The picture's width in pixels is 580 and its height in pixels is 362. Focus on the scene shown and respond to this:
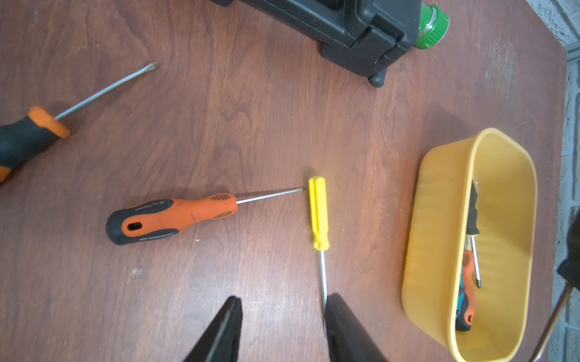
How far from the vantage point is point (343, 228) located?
228 millimetres

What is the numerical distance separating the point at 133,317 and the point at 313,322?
6.31 inches

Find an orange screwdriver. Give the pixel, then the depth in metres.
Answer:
[175, 215], 0.142 metres

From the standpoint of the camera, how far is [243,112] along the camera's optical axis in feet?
0.604

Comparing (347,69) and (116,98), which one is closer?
(116,98)

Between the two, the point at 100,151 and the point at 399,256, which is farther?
the point at 399,256

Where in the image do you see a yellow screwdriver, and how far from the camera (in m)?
(318, 212), 0.199 m

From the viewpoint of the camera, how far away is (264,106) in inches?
7.58

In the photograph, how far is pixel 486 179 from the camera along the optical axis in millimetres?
312

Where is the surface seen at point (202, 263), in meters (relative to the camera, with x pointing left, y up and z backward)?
(0.070, -0.060, -0.170)

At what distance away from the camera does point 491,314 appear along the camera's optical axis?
0.280m

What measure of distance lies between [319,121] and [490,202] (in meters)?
0.306

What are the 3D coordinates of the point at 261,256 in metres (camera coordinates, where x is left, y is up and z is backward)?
(0.023, -0.062, -0.191)

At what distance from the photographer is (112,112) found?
14.7cm

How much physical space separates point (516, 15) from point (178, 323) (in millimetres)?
709

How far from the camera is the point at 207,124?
17.2cm

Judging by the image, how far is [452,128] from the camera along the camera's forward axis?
30.9 centimetres

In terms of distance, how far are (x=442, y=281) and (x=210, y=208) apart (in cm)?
24.3

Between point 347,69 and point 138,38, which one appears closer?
point 138,38
